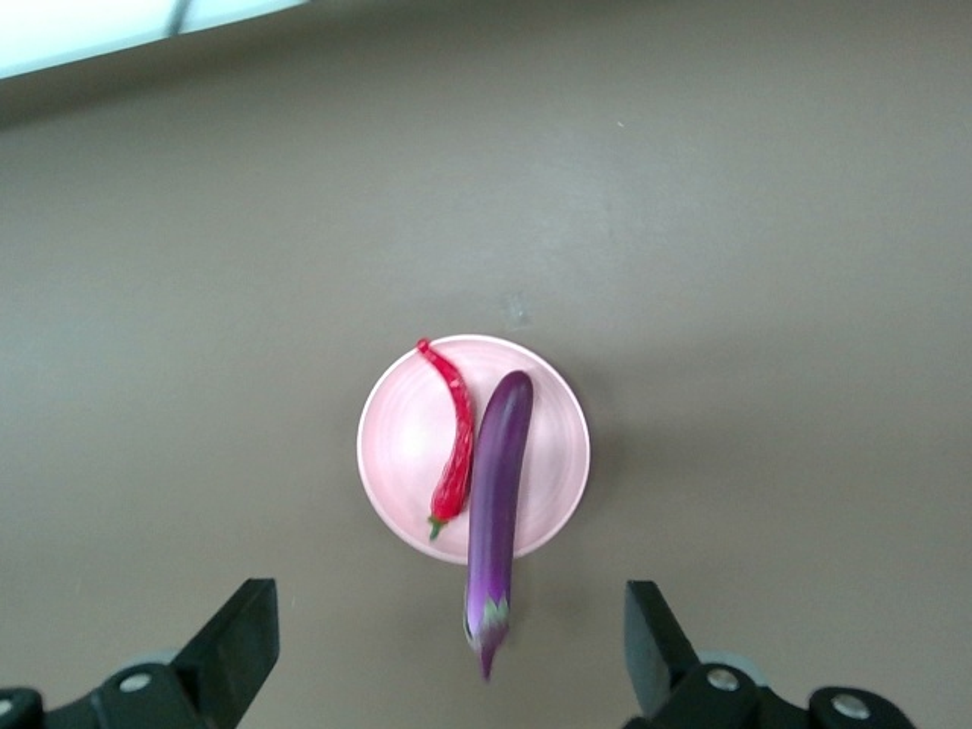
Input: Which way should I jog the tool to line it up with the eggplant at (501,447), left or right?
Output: Right
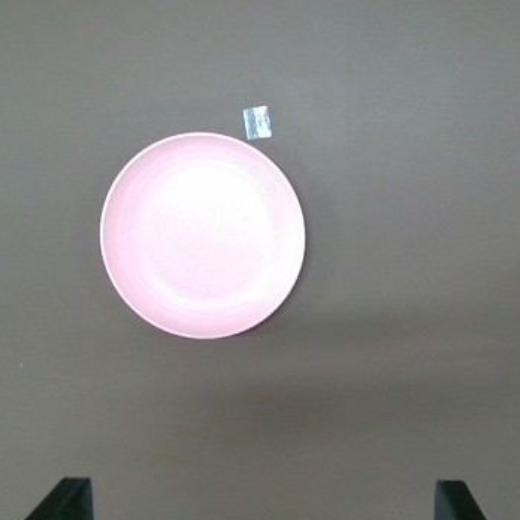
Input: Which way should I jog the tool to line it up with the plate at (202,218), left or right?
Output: Left
